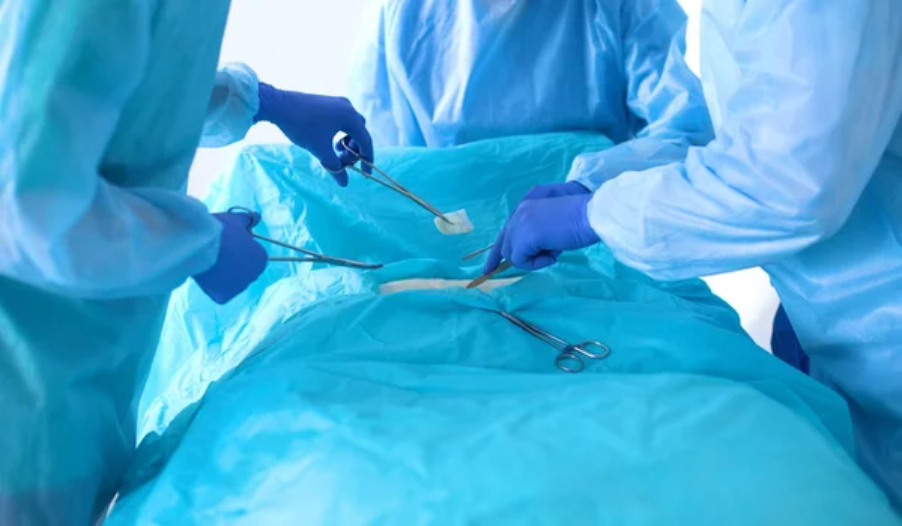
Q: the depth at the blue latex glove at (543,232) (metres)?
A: 1.170 metres from the camera.
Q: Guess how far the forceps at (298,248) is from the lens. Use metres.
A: The camera is 1.203 metres from the forceps at (298,248).
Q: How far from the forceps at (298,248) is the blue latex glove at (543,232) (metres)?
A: Somewhere around 0.244 metres.
